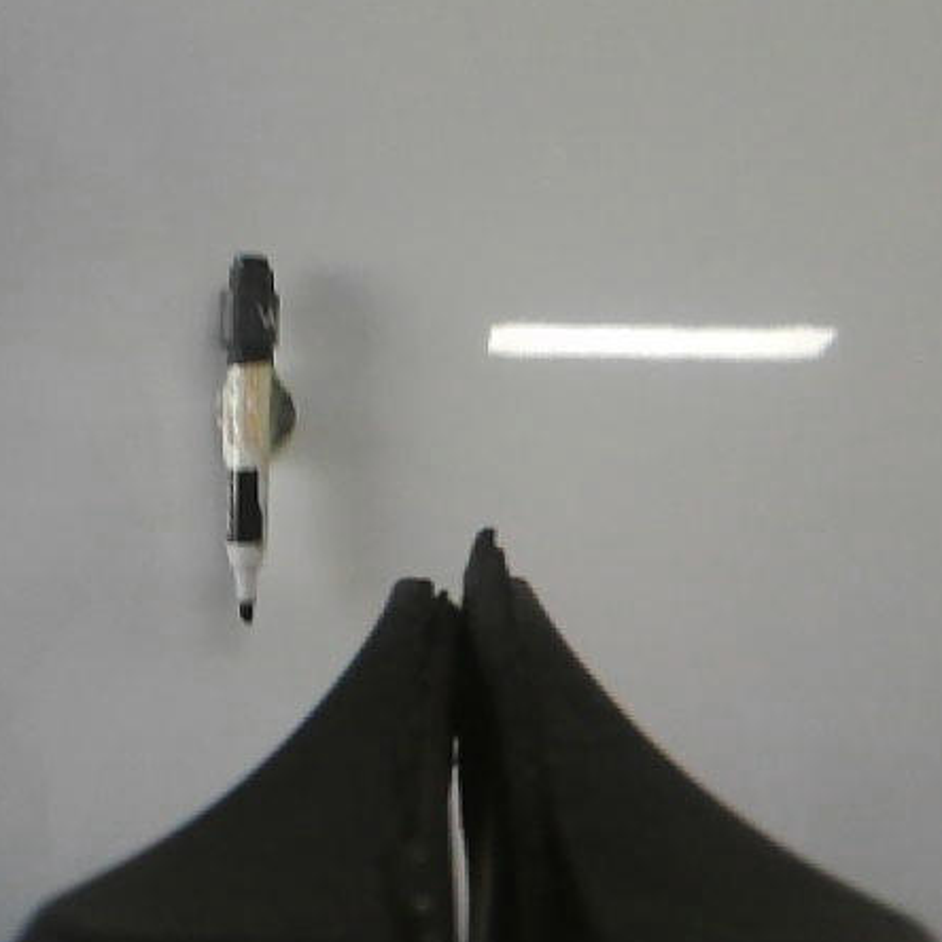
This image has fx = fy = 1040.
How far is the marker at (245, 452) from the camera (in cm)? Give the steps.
Physical size ~ 13.3 cm
Edge pixels: (242, 620), (250, 255)
Size in pixels = sqrt((250 - 242)**2 + (620 - 255)**2) = 365 px
Distance = focal length * physical size / size in pixels = 1040 * 13.3 / 365 = 37.9 cm
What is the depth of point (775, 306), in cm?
40.8
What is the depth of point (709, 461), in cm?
40.7
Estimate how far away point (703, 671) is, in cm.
40.9
